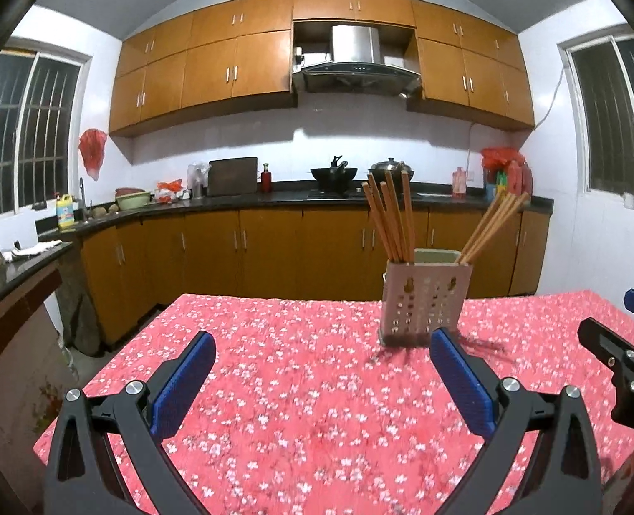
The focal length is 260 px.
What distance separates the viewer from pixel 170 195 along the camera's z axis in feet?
6.137

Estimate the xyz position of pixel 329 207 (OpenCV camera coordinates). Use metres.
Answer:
(0.069, -0.287, 1.464)

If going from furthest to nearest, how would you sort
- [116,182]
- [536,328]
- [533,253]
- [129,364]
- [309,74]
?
[116,182] → [533,253] → [309,74] → [536,328] → [129,364]

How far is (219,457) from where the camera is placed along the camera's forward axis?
0.636ft

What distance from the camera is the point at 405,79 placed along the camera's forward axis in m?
1.389

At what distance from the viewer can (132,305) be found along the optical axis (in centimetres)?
138.6

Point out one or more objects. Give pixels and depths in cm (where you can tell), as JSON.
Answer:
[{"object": "kitchen counter", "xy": [282, 194]}, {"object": "wok", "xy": [334, 173], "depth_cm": 157.1}, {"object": "lidded pot", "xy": [391, 167]}, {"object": "red flowered tablecloth", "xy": [301, 396], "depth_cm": 29.2}, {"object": "pale perforated utensil holder", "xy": [426, 303], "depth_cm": 36.1}]

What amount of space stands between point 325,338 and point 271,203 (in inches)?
45.91

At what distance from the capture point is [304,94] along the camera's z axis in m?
1.777

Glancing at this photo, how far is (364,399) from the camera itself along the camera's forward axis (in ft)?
0.934

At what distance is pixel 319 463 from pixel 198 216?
155.7cm

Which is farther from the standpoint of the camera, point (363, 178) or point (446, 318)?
point (363, 178)

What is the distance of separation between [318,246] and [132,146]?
6.947ft

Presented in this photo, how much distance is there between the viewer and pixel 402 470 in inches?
7.06

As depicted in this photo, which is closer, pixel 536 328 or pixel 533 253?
pixel 536 328

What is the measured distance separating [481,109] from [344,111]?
3.604 feet

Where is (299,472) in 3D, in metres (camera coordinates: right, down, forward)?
(-0.019, 0.209, 0.185)

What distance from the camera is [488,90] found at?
4.440ft
